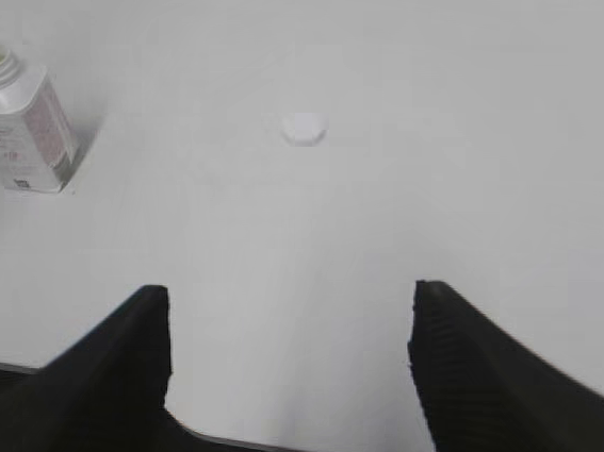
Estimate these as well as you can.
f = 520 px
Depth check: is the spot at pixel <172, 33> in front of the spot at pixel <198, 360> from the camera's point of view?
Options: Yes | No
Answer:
No
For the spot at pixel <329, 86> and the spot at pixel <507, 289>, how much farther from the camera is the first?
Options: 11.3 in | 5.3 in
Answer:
5.3 in
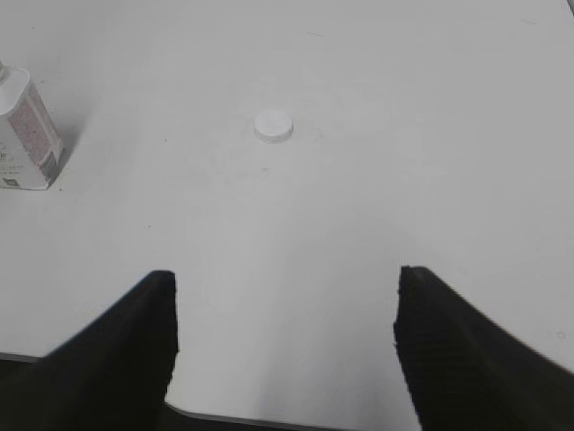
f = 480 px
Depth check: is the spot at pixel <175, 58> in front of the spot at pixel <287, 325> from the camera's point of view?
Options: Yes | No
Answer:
No
